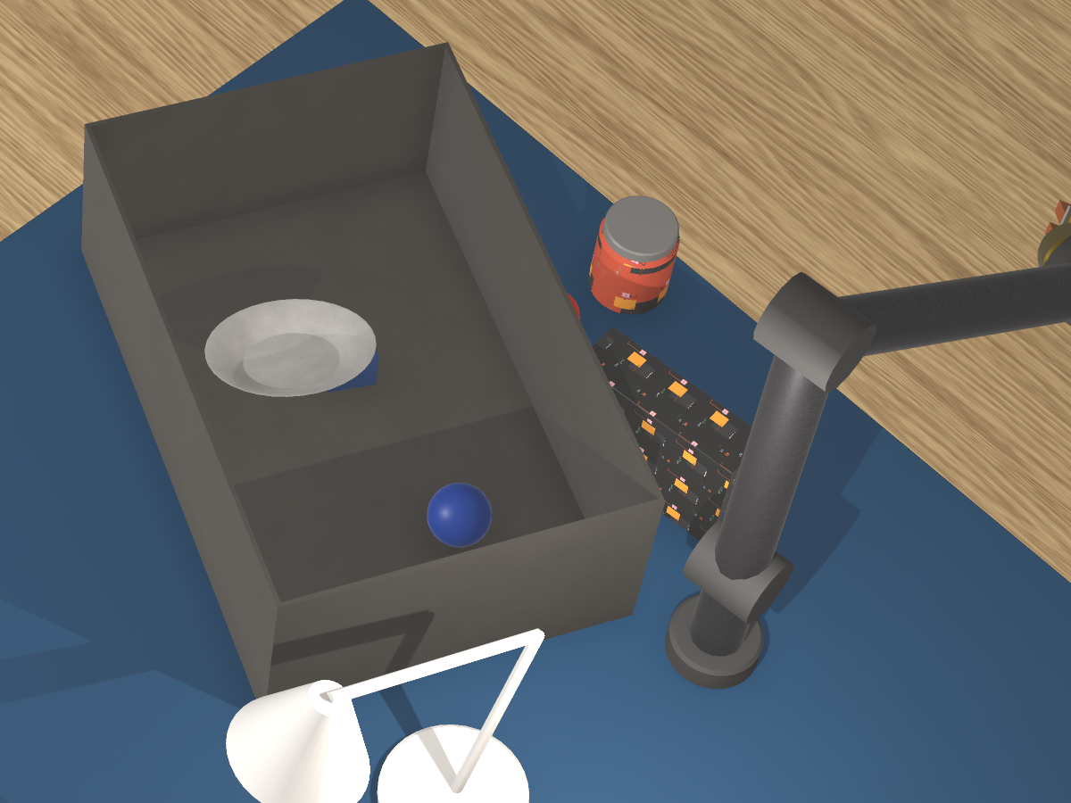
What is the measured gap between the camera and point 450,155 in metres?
3.711

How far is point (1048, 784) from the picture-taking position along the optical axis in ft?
11.408

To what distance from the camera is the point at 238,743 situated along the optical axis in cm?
306.8

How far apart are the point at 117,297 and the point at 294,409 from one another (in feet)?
0.720

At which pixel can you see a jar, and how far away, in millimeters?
[635,255], 3649 millimeters

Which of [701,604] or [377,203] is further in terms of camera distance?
[377,203]

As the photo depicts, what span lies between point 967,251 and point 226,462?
144.3 cm

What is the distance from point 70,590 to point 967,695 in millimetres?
921

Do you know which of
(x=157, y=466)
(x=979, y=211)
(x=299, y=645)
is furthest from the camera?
(x=979, y=211)

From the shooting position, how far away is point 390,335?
144.92 inches

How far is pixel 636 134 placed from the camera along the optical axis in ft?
15.415

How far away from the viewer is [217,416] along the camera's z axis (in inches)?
141.60

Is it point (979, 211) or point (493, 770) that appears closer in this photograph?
point (493, 770)

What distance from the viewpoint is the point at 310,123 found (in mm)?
3654

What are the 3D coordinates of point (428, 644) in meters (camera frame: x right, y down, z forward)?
(-0.106, 0.241, 3.409)

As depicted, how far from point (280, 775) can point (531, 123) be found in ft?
5.919

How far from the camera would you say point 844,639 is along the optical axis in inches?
139.50

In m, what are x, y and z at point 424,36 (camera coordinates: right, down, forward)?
(-0.154, -0.505, 4.749)
